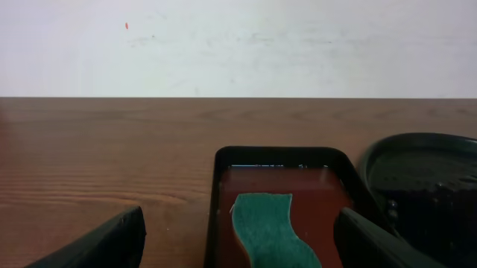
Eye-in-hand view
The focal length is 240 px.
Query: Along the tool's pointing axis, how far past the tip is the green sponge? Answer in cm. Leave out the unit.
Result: 9.8
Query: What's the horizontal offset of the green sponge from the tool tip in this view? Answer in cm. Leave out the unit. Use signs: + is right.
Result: 3.7
